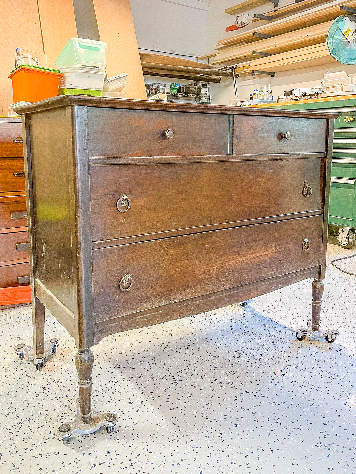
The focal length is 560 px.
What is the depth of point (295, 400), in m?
1.891
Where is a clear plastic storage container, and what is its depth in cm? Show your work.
Pixel: (82, 53)
Edges: (58, 56), (104, 51)
Size in the image = √((104 − 58)² + (56 − 51)²) = 46 px
Physical size ≈ 17.0 cm
Depth = focal length × physical size / size in the image = 560 × 17.0 / 46 = 207.0 cm
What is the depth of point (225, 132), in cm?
186.6
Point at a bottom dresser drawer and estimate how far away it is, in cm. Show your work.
Pixel: (200, 264)
Edges: (94, 287), (322, 236)
Size in the image = √((322 − 94)² + (287 − 236)²) = 234 px
Physical size ≈ 77.6 cm
Depth = focal length × physical size / size in the image = 560 × 77.6 / 234 = 185.7 cm
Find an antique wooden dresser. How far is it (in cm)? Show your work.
Pixel: (166, 215)
Edges: (31, 259), (330, 162)
Size in the image = √((330 − 31)² + (259 − 162)²) = 314 px
Physical size ≈ 100.8 cm
Depth = focal length × physical size / size in the image = 560 × 100.8 / 314 = 179.8 cm
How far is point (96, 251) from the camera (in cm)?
166.0
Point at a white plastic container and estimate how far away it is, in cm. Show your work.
Pixel: (82, 77)
Edges: (60, 79), (103, 77)
Size in the image = √((103 − 60)² + (79 − 77)²) = 43 px
Physical size ≈ 16.1 cm
Depth = focal length × physical size / size in the image = 560 × 16.1 / 43 = 209.7 cm
